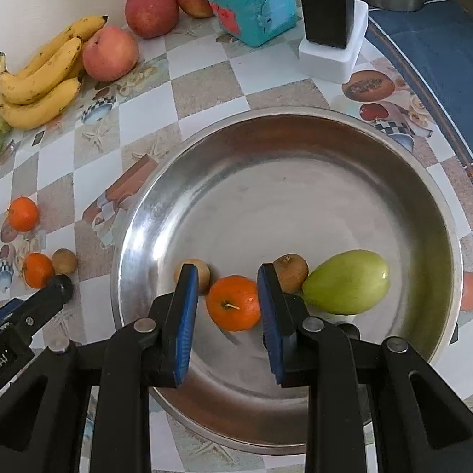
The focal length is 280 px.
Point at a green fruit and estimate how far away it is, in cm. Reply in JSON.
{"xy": [350, 283], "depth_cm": 13.9}
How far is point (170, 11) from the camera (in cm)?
29.4
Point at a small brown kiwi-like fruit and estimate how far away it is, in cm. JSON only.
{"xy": [291, 268], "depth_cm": 16.3}
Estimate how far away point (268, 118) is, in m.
0.195
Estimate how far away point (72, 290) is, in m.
0.228
